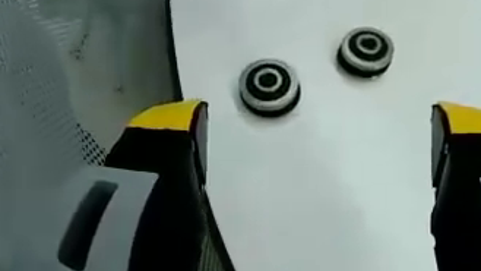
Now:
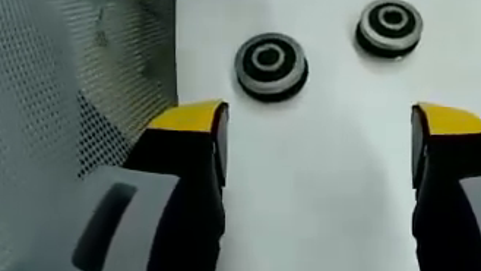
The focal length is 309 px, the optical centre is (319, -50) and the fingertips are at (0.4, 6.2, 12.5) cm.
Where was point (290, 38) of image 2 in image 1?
[284, 63]
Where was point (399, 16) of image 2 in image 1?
[374, 43]
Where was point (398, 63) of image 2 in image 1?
[374, 81]
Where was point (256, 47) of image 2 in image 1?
[257, 71]
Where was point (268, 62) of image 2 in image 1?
[267, 84]
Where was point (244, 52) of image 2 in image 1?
[247, 75]
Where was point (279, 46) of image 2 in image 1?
[277, 70]
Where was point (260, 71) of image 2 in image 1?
[262, 91]
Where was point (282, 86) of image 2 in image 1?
[280, 105]
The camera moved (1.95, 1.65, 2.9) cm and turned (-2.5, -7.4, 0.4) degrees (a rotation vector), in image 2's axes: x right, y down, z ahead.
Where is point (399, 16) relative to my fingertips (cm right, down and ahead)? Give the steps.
Match in image 1: (374, 43)
Lens distortion: small
With the camera's turn undone = (374, 43) rotated by (2.5, 7.4, -0.4) degrees = (416, 31)
Shift in x = 416 - 399 = 17 px
Pixels from centre = 416 - 319 = 97 px
Depth = (focal length * move right - pixels from centre * move ahead) / shift = (309 * 1.95 - 97 * 2.9) / 17 = (602.55 - 281.3) / 17 = 321.25 / 17 = 18.9 cm
Right of the camera ~ 5.1 cm
Down from the camera ~ 4.2 cm
From the fingertips = (right, down, depth) - fingertips = (5.1, 4.2, 18.9) - (0.4, 6.2, 12.5) = (4.7, -2.0, 6.4) cm
Between the fingers? no
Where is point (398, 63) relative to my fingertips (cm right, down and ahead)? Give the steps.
Match in image 1: (374, 81)
Lens distortion: significant, but it mostly cancels in the depth
With the camera's turn undone = (374, 81) rotated by (2.5, 7.4, -0.4) degrees = (416, 69)
Shift in x = 416 - 398 = 18 px
Pixels from centre = 416 - 319 = 97 px
Depth = (focal length * move right - pixels from centre * move ahead) / shift = (309 * 1.95 - 97 * 2.9) / 18 = (602.55 - 281.3) / 18 = 321.25 / 18 = 17.8 cm
Right of the camera ~ 4.9 cm
Down from the camera ~ 7.0 cm
From the fingertips = (right, down, depth) - fingertips = (4.9, 7.0, 17.8) - (0.4, 6.2, 12.5) = (4.5, 0.8, 5.3) cm
Between the fingers? no
